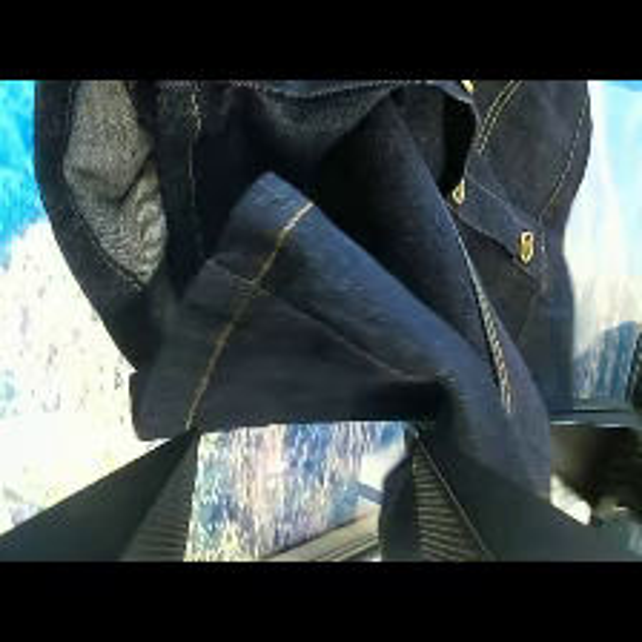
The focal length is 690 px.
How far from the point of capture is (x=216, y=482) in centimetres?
29.3

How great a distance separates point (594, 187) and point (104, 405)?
45.5 centimetres

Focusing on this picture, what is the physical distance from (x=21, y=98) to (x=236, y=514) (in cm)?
19.0

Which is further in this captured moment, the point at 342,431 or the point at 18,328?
the point at 342,431

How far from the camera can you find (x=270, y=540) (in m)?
0.33

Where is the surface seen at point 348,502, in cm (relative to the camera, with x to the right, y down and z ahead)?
(2.6, 9.2, 37.0)

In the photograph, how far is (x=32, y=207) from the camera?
213mm

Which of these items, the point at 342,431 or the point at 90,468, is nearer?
the point at 90,468

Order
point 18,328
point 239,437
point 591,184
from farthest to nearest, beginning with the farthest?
point 591,184 > point 239,437 > point 18,328

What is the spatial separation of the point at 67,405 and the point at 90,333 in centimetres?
2.6

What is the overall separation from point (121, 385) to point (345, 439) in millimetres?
145

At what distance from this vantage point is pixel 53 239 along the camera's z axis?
0.723 feet

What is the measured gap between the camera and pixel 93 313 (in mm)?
236

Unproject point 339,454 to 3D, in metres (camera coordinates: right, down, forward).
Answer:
(0.021, 0.063, 0.357)

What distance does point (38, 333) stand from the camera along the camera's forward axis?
8.72 inches

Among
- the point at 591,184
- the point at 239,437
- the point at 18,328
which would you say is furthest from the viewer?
the point at 591,184

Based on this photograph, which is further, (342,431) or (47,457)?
(342,431)

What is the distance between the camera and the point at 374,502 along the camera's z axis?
15.32 inches

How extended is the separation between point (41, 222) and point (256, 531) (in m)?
0.17

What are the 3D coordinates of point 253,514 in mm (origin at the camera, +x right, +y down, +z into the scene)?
(-21, 83, 314)

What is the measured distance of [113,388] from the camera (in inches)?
9.72

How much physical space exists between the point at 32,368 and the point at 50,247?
3.9 cm

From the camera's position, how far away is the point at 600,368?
644 mm
